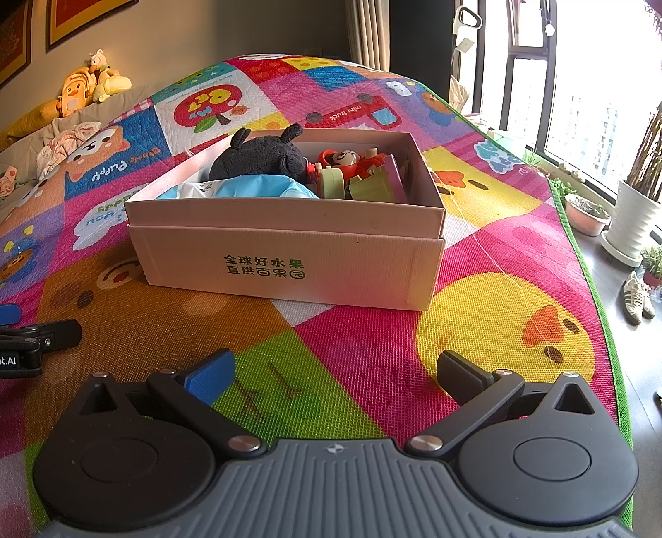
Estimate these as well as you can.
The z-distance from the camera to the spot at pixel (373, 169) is 22.3cm.
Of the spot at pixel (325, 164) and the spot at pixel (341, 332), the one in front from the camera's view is the spot at pixel (341, 332).
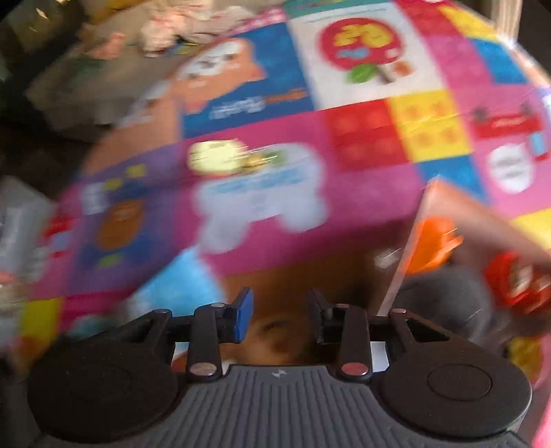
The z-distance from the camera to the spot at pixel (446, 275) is 15.3cm.
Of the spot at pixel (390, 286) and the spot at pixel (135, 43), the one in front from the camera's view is the spot at pixel (390, 286).
